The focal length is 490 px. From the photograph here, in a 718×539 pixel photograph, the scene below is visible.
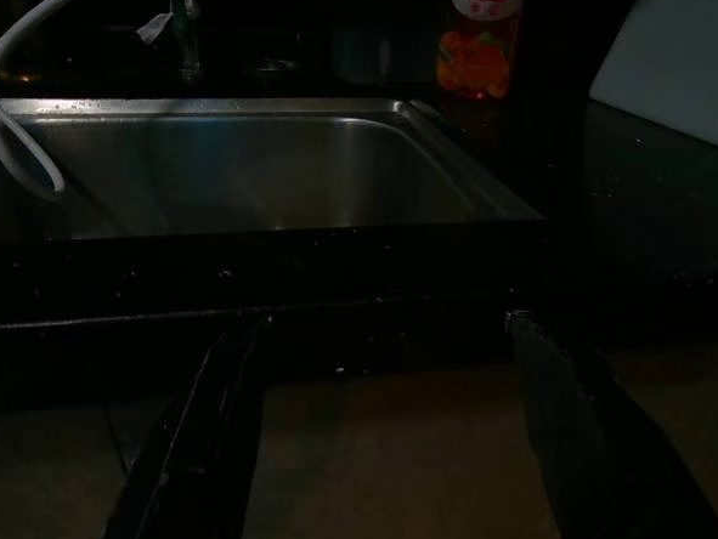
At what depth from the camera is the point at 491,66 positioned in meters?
0.571

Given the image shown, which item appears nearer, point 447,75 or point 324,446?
point 324,446

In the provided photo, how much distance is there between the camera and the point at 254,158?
640mm

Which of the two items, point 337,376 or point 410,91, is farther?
point 410,91

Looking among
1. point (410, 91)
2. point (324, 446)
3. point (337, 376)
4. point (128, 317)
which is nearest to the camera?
point (128, 317)

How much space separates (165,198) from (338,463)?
0.462 meters

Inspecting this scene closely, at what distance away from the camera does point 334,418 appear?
0.295 metres

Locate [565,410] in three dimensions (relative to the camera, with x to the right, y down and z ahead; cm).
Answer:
(3.5, 2.4, 8.5)

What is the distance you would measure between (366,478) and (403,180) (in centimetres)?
33.3

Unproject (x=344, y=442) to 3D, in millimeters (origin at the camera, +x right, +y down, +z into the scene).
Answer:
(-10, 107, 310)

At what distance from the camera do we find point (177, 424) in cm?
7.4

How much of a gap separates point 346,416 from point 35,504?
0.619ft

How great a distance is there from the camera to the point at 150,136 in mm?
603

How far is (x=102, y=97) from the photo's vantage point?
0.591 meters

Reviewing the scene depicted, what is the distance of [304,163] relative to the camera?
654 mm

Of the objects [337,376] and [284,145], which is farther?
[284,145]

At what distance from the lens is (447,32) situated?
0.573 m

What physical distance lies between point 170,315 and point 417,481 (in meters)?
0.224

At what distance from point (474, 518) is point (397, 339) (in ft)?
0.768

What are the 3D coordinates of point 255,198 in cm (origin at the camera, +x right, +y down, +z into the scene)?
(-14.2, -9.8, 66.9)

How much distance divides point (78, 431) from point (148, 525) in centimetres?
24.4

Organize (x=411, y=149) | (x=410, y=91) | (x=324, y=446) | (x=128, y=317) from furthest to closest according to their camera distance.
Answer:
(x=410, y=91) > (x=411, y=149) > (x=324, y=446) > (x=128, y=317)

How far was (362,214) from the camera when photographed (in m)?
0.666
